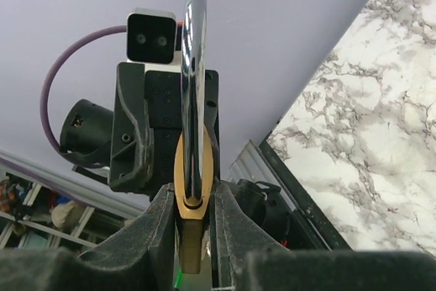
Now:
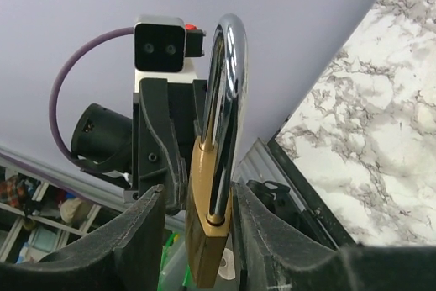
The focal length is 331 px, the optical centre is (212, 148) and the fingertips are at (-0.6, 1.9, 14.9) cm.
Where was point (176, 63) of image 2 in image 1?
[167, 55]
